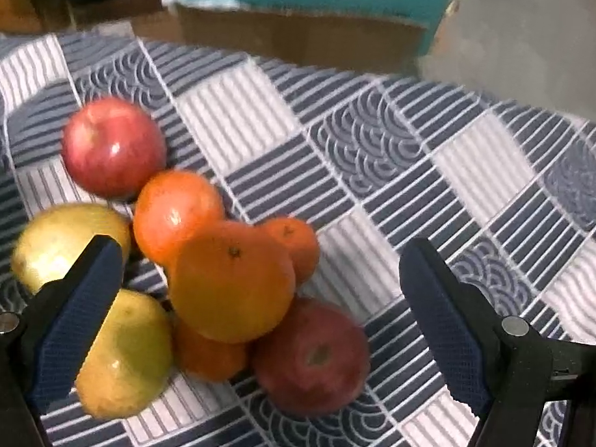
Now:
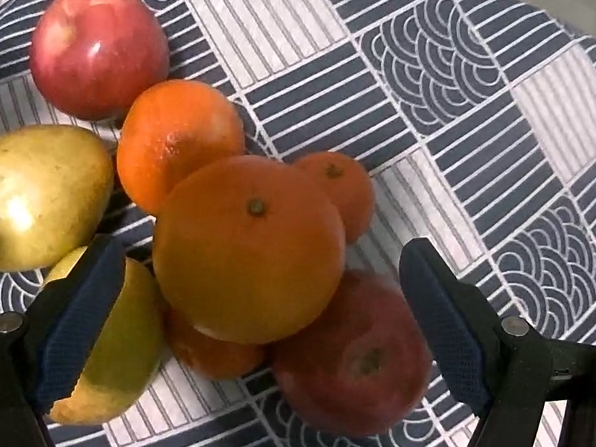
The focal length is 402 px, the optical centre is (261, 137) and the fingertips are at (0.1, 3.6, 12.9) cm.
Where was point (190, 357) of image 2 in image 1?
[193, 365]
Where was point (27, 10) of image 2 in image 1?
[50, 109]
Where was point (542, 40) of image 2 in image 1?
[459, 113]
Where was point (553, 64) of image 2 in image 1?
[468, 131]
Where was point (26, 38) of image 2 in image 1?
[52, 133]
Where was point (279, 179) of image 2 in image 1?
[249, 234]
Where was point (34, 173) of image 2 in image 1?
[76, 237]
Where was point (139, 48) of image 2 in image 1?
[146, 147]
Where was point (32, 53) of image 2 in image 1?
[64, 149]
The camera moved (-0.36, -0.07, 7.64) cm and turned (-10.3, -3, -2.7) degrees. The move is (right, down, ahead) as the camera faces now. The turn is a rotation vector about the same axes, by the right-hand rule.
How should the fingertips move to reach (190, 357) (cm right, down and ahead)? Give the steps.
Match in image 1: (193, 365)
Lens distortion: too large to triangulate
Estimated depth ~ 14.5 cm
Right of the camera ~ -2.9 cm
Down from the camera ~ 9.0 cm
From the fingertips = (right, down, depth) - fingertips = (-2.9, 9.0, 14.5) - (0.1, 3.6, 12.9) = (-3.0, 5.4, 1.6) cm
Between the fingers? no
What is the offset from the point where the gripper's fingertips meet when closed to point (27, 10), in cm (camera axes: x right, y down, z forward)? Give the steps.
Match in image 1: (50, 109)
Lens distortion: too large to triangulate
Estimated depth ~ 23.4 cm
Right of the camera ~ -16.2 cm
Down from the camera ~ -8.7 cm
From the fingertips = (right, down, depth) - fingertips = (-16.2, -8.7, 23.4) - (0.1, 3.6, 12.9) = (-16.3, -12.3, 10.5) cm
Between the fingers? no
